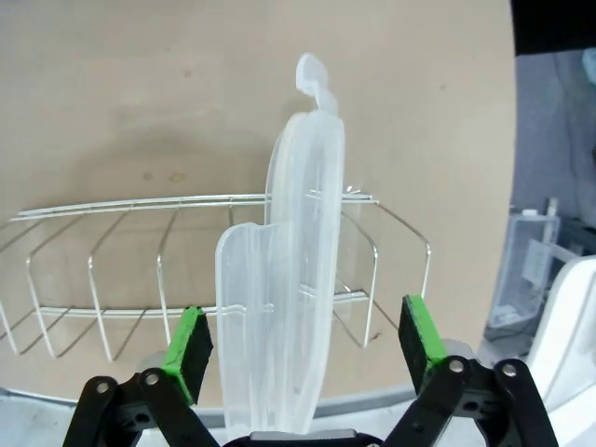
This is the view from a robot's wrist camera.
- camera-to-pixel x=451, y=83 distance: 25.6 centimeters
- nearer of pixel x=100, y=277 and pixel x=481, y=253: pixel x=100, y=277
- pixel x=95, y=345 depth: 26.1 centimeters
- pixel x=427, y=104 camera range: 25.7 centimeters
- pixel x=265, y=390 observed depth: 11.0 centimeters
- pixel x=174, y=404 z distance from camera: 7.8 centimeters
